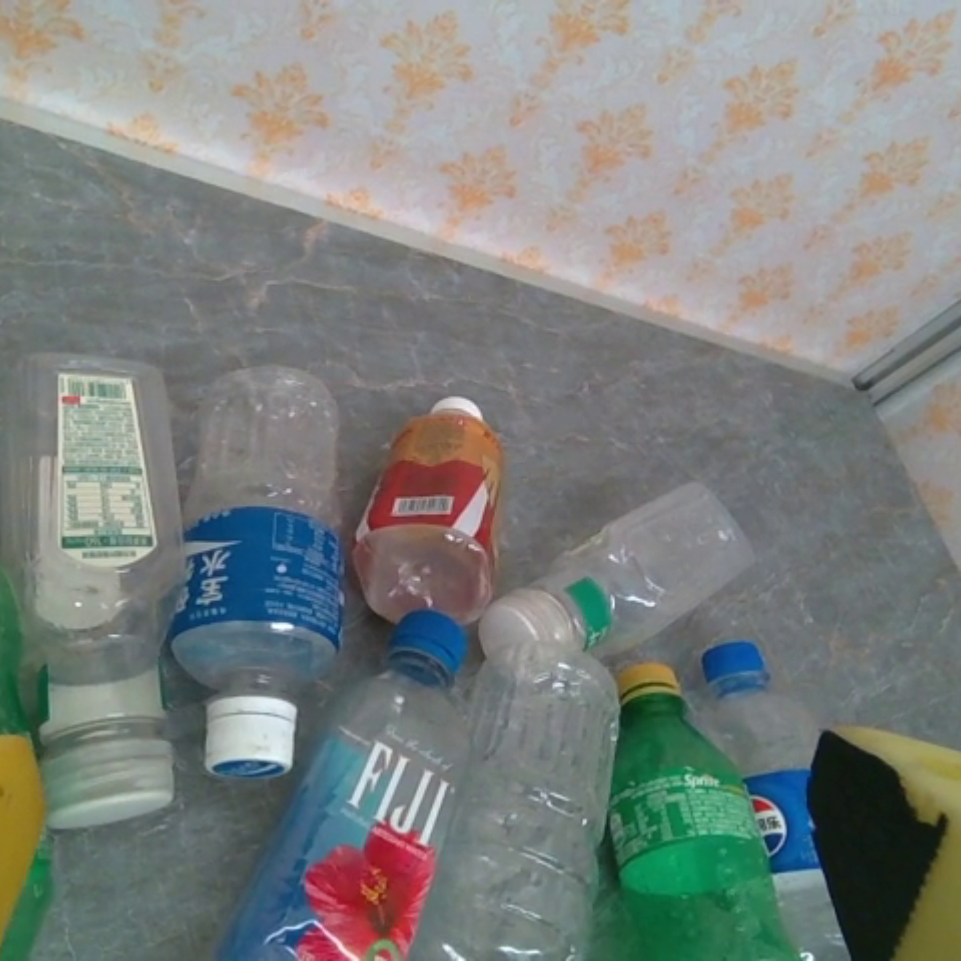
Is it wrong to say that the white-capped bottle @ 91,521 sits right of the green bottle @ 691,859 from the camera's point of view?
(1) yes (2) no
1
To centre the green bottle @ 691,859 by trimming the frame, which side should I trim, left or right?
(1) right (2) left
2
